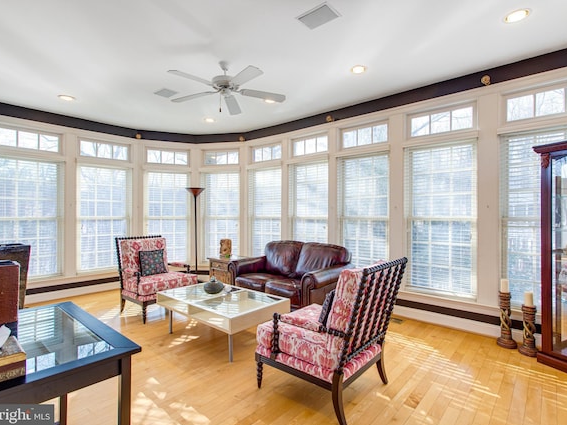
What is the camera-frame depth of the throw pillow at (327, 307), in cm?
210.4
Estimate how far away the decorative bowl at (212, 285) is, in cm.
354.9
